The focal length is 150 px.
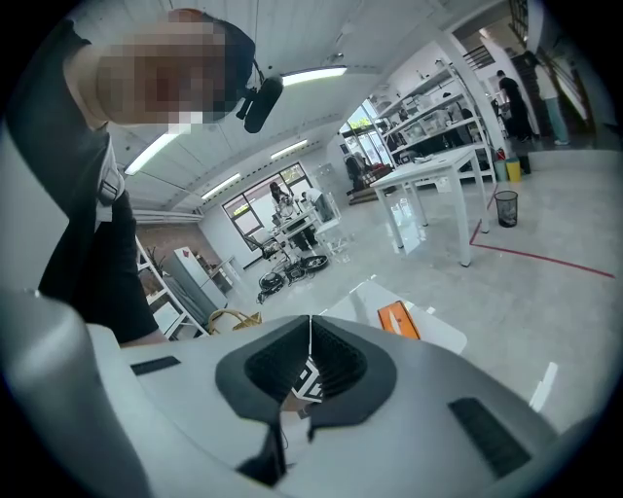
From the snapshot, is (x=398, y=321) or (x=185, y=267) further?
(x=185, y=267)

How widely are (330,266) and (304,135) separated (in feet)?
12.57

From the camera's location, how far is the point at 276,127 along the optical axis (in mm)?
2833

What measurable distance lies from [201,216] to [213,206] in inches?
19.95

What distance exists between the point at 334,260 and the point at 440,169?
1643 millimetres

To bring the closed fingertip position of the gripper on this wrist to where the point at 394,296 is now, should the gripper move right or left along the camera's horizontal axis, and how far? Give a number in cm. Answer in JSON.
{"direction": "right", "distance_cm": 33.1}

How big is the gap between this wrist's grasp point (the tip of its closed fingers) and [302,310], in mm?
1486

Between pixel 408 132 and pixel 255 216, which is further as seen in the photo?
pixel 255 216

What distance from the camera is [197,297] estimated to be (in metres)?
2.21

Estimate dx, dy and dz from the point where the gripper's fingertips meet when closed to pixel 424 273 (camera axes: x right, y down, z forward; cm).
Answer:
(89.6, 17.0, 89.8)

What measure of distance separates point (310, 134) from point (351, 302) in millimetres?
4682

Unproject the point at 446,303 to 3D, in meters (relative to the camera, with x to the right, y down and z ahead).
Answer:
(0.828, 0.363, 0.699)

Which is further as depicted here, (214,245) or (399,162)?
(214,245)

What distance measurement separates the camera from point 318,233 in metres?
2.16

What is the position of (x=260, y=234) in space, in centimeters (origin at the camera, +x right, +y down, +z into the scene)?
(-153.5, -32.0, 409.9)

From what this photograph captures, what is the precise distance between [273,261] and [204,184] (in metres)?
2.63

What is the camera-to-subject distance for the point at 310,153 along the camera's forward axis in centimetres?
463.6

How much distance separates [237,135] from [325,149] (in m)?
3.38

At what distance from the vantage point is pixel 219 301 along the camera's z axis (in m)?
2.57

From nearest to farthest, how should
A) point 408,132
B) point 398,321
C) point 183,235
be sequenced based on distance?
point 398,321 < point 408,132 < point 183,235

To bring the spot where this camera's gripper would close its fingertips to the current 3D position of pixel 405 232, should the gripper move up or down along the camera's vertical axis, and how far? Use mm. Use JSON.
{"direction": "up", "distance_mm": 217}

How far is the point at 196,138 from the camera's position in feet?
5.62

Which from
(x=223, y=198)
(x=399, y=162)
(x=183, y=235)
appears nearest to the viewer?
(x=399, y=162)

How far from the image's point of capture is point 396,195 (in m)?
3.30

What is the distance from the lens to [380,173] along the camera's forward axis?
15.405 ft

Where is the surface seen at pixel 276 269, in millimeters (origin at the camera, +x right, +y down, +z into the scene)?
(-791, 518, 3096)

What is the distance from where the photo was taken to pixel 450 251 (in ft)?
3.29
